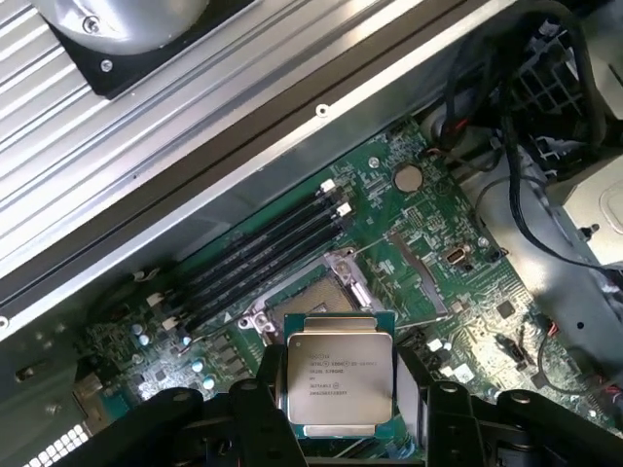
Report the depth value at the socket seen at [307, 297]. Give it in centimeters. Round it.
The socket seen at [307, 297] sits 28 centimeters from the camera.
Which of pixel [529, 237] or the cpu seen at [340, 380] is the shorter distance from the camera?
Weighing pixel [529, 237] against the cpu seen at [340, 380] for camera distance, the nearer is the cpu seen at [340, 380].
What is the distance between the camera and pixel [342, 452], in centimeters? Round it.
The distance from the camera to pixel [342, 452] is 28 centimeters.
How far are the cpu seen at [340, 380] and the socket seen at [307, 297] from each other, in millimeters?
The distance separating the cpu seen at [340, 380] and the socket seen at [307, 297] is roughly 147 millimeters.
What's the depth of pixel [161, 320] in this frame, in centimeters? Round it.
Pixel [161, 320] lies at roughly 28 centimeters from the camera.
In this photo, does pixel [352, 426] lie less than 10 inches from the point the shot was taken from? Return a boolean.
true
